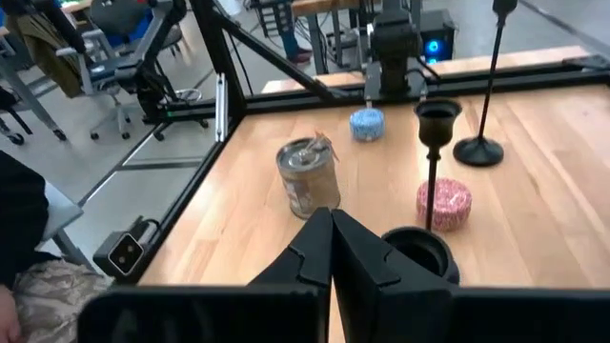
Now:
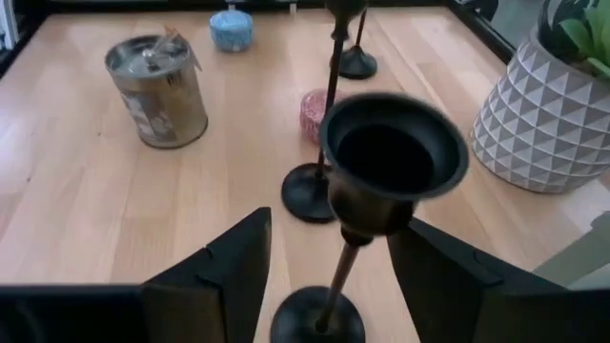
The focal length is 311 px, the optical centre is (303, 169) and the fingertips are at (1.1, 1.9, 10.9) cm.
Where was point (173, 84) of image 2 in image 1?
[317, 173]
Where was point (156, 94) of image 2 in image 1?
[305, 181]
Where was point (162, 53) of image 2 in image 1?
[312, 150]
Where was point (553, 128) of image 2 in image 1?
out of view
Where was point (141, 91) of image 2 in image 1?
[295, 179]
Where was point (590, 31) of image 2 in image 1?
out of view
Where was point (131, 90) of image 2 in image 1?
[289, 178]
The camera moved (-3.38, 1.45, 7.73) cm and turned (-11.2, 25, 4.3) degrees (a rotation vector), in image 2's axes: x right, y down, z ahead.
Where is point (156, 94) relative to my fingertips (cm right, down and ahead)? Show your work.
Same point in image 1: (305, 181)
Lens distortion: small
Corrected for the turn = (305, 181) rotated by (11.2, -25, -4.3) degrees = (158, 122)
Disparity in y = 122 − 94 = 28 px
Pixels from centre = 122 − 169 = -47 px
Depth = (focal length × move down − pixels from centre × move ahead) ÷ disparity = (311 × 1.45 − (-47) × 7.73) ÷ 28 = (450.95 − (-363.31)) ÷ 28 = 814.26 ÷ 28 = 29.1 cm
Right of the camera = (x − centre x) × depth ÷ focal length = (156 − 303) × 29.1 ÷ 311 = -13.8 cm
Down from the camera = (y − centre y) × depth ÷ focal length = (94 − 169) × 29.1 ÷ 311 = -7.0 cm
From the fingertips = (right, down, depth) − fingertips = (-13.8, -7.0, 29.1) − (1.1, 1.9, 10.9) = (-14.9, -8.9, 18.2) cm
Between the fingers? no
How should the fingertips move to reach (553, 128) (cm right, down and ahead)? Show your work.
Same point in image 1: out of view, so can't triangulate
Depth by eye ≈ 26.9 cm
Right of the camera ≈ 21.9 cm
Down from the camera ≈ -3.6 cm
From the fingertips = (right, down, depth) − fingertips = (21.9, -3.6, 26.9) − (1.1, 1.9, 10.9) = (20.8, -5.5, 16.0) cm
Between the fingers? no
